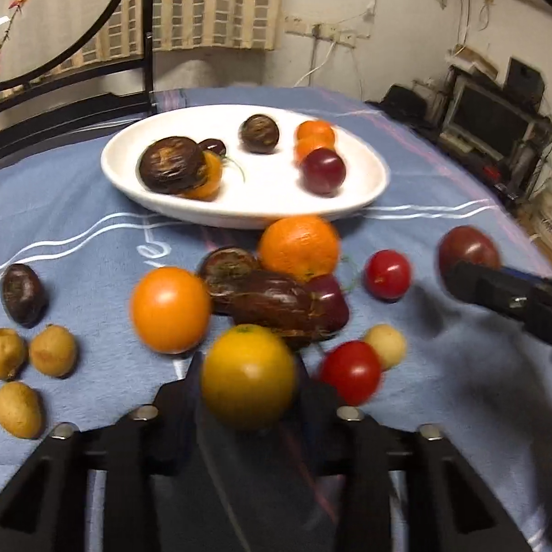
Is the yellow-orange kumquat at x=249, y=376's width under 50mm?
yes
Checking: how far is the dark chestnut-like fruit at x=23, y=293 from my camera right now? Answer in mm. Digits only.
119
